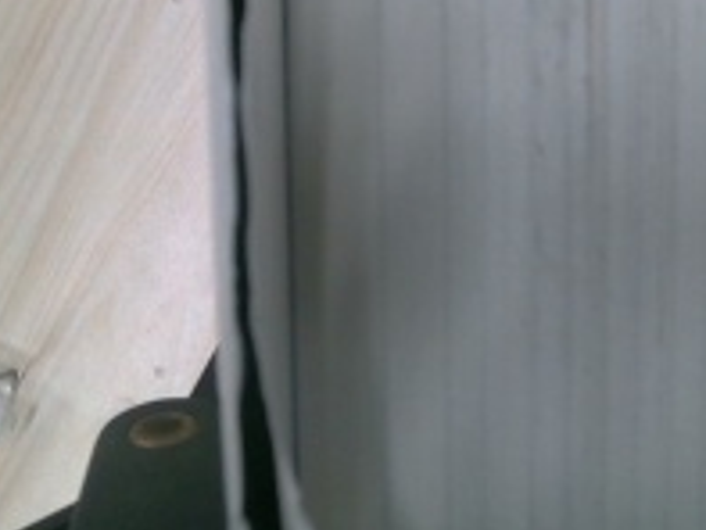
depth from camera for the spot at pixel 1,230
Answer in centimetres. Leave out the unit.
27.8
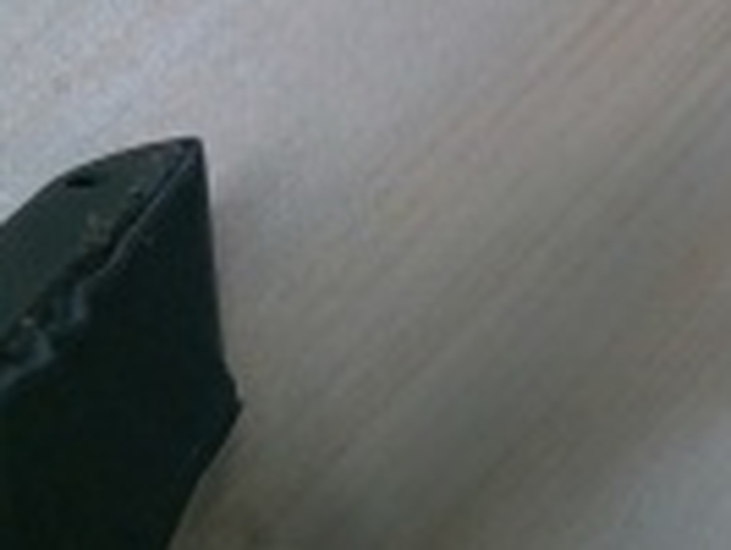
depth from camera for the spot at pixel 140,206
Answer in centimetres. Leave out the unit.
8.6
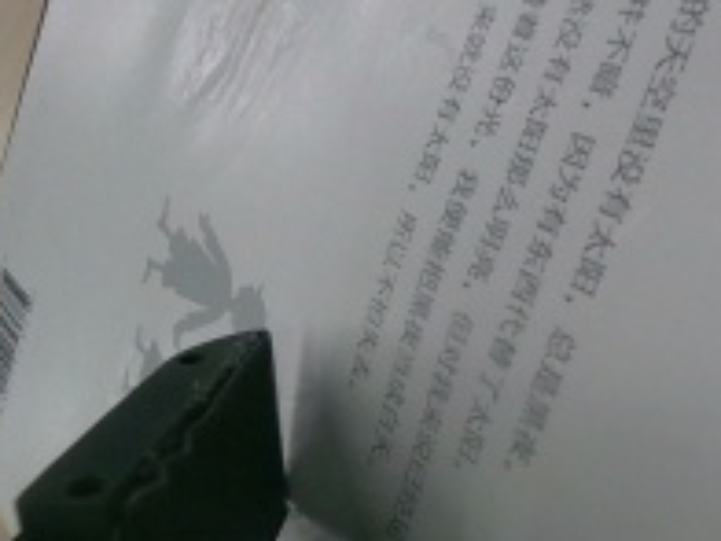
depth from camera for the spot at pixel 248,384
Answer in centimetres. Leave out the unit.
9.0
